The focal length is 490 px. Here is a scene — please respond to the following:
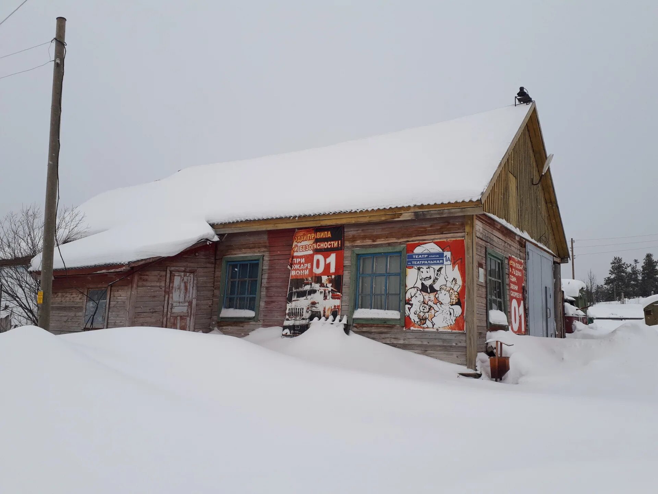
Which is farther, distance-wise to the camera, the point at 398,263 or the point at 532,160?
the point at 532,160

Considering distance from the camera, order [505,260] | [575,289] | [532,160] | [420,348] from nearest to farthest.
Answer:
1. [420,348]
2. [505,260]
3. [532,160]
4. [575,289]

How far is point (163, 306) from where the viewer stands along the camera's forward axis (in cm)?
1209

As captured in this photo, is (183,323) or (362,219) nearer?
(362,219)

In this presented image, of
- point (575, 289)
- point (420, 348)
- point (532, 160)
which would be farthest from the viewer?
point (575, 289)

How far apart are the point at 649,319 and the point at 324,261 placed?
973cm

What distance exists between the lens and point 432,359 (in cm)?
957

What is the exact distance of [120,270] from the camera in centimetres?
1152

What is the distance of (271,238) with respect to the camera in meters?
12.3

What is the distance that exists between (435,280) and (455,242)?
34.6 inches

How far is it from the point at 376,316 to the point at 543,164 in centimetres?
816

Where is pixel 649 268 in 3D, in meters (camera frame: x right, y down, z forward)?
(40.46, 2.74, 61.28)

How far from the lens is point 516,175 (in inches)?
500

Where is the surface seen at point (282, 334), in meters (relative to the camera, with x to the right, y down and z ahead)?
(-1.07, 2.04, 11.31)

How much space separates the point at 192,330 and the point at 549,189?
11650 millimetres

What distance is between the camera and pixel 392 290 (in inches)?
411

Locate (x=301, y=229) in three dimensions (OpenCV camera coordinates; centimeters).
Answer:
(-66, -42, 1179)

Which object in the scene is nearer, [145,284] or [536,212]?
[145,284]

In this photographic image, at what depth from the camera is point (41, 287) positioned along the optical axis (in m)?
9.01

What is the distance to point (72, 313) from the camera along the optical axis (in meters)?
13.2

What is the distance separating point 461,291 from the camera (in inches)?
379

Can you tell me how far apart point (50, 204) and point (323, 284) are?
18.9 ft

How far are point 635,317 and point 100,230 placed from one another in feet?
144
